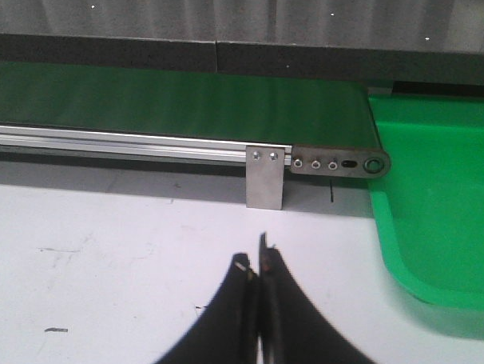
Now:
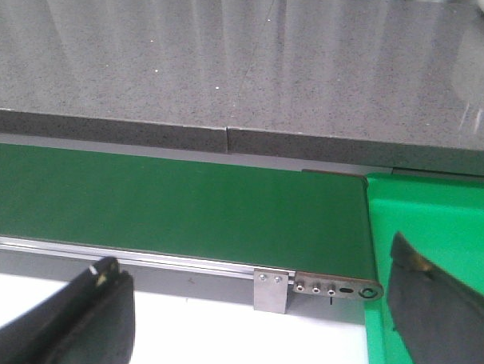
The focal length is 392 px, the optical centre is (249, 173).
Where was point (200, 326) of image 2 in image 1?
[187, 222]
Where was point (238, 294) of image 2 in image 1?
[230, 194]
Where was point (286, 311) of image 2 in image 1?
[283, 207]
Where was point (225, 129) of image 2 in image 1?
[214, 42]
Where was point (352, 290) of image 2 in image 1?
[356, 163]
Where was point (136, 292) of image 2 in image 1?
[114, 195]
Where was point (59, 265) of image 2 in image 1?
[30, 174]
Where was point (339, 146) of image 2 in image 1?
[336, 58]
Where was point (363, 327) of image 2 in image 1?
[371, 219]
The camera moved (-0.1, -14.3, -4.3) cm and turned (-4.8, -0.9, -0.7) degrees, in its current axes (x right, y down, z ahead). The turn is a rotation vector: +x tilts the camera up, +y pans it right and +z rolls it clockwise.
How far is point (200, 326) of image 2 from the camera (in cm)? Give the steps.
Match in image 1: (187, 222)
Lens distortion: small
Corrected for the turn = (187, 222) rotated by (4.8, 0.9, 0.7) degrees = (193, 188)
Shift in y = 188 - 326 = -138 px
Pixels from centre = 188 - 173 = 15 px
Depth = (focal length * move down - pixels from centre * move ahead) / shift = (392 * (-14.3) - 15 * (-4.3)) / (-138) = (-5605.6 - (-64.5)) / (-138) = -5541.1 / (-138) = 40.2 cm
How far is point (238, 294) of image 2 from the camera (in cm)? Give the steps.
Match in image 1: (230, 194)
Lens distortion: small
Corrected for the turn = (230, 194) rotated by (4.8, 0.9, 0.7) degrees = (236, 161)
Shift in y = 161 - 294 = -133 px
Pixels from centre = 161 - 173 = -12 px
Depth = (focal length * move down - pixels from centre * move ahead) / shift = (392 * (-14.3) - (-12) * (-4.3)) / (-133) = (-5605.6 - 51.6) / (-133) = -5657.2 / (-133) = 42.5 cm
